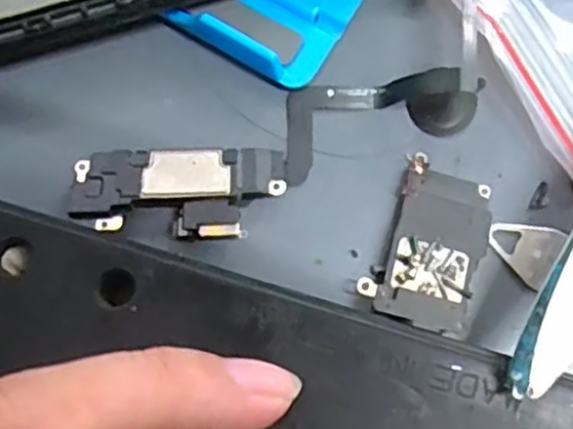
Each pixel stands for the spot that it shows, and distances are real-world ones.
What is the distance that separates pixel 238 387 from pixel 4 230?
0.177ft

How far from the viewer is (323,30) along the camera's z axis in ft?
0.51

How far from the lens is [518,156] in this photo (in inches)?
5.98

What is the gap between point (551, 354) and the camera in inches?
4.72

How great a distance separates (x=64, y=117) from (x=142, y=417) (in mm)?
79

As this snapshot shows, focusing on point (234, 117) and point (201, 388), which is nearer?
point (201, 388)

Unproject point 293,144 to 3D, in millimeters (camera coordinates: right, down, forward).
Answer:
(2, -15, 152)

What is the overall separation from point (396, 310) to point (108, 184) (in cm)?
6.4

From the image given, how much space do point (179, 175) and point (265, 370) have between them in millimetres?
47

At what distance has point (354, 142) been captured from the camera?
6.00 inches

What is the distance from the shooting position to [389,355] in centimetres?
12.7

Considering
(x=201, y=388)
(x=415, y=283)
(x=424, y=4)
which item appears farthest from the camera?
(x=424, y=4)

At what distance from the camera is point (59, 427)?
94 millimetres

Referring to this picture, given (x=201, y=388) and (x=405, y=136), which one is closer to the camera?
(x=201, y=388)

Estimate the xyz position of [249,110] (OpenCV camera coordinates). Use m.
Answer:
(-0.008, -0.023, 0.155)

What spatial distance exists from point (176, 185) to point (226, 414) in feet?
0.17

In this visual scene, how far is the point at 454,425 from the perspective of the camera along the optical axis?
0.406ft

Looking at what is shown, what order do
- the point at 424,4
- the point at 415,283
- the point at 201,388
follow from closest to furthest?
the point at 201,388, the point at 415,283, the point at 424,4

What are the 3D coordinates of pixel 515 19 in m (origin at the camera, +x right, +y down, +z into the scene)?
(0.052, -0.044, 0.153)

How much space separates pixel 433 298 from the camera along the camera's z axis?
139 mm

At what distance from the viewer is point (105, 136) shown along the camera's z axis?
0.510 ft
